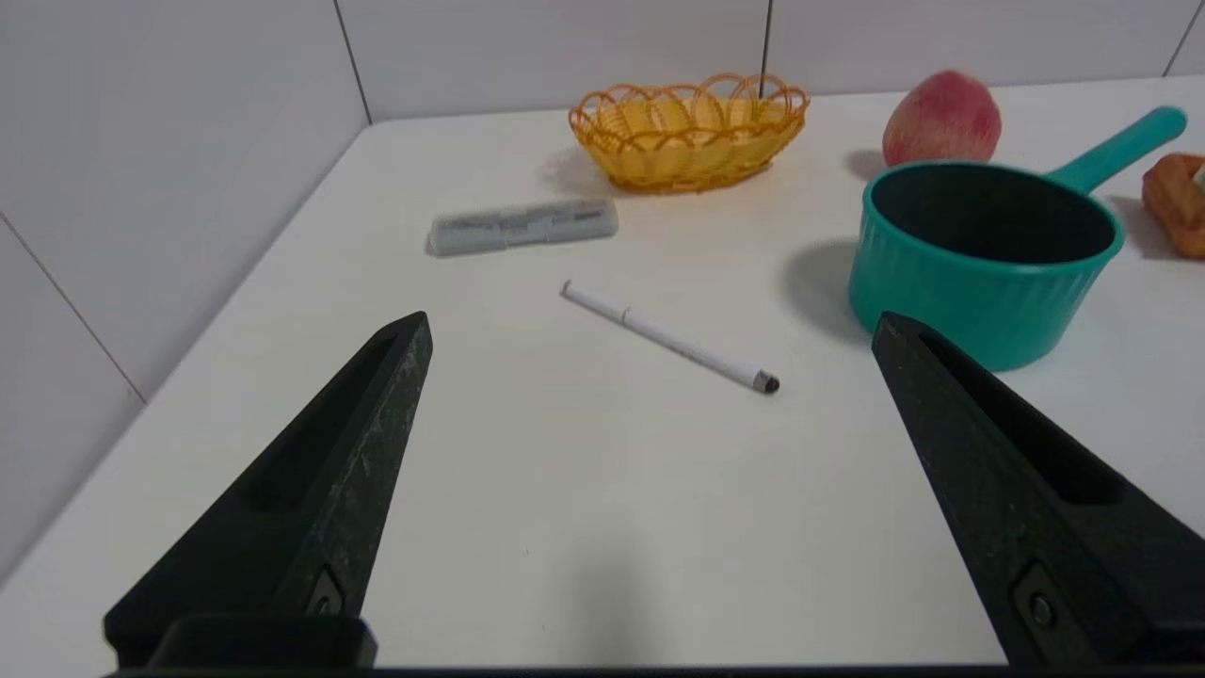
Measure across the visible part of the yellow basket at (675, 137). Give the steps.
Physical size: about 16.5 cm
Opposite edges: (581, 145), (804, 123)
Apparent size = sqrt((804 - 581)^2 + (145 - 123)^2) = 224 px
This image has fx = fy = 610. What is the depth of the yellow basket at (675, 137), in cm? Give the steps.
Depth = focal length * physical size / apparent size = 610 * 16.5 / 224 = 44.9 cm
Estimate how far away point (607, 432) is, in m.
0.282
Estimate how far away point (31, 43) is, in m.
0.264
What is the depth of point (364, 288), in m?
0.388
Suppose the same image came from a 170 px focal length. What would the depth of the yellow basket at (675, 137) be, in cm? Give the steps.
Depth = focal length * physical size / apparent size = 170 * 16.5 / 224 = 12.5 cm
